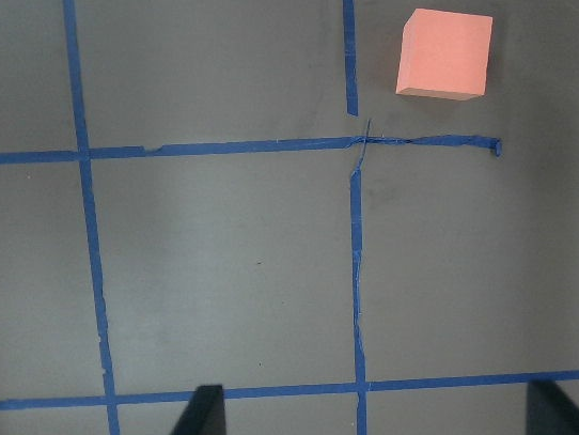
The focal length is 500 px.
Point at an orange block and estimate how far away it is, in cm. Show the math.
Location: (446, 45)
Opposite edges: (402, 50), (488, 60)
Size in the image = √((488 − 402)² + (60 − 50)²) = 87 px
True size ≈ 6.9 cm
Depth = focal length × true size ÷ size in the image = 500 × 6.9 ÷ 87 = 39.7 cm
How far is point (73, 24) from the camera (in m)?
0.43
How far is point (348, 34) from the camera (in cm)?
43.5
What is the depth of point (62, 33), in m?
0.43
